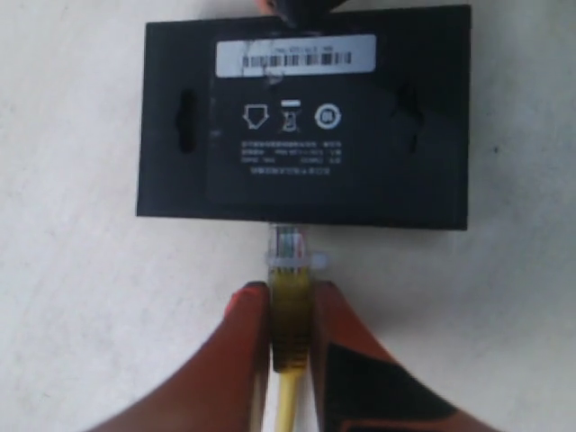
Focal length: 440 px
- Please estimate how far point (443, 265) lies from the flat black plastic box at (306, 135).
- 54 mm.
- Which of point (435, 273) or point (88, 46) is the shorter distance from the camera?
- Point (435, 273).
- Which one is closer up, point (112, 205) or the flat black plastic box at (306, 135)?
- The flat black plastic box at (306, 135).
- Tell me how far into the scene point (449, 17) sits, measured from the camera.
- 102 mm.
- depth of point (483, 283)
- 121 mm.
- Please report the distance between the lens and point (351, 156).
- 104 mm.
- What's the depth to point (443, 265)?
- 123 mm.
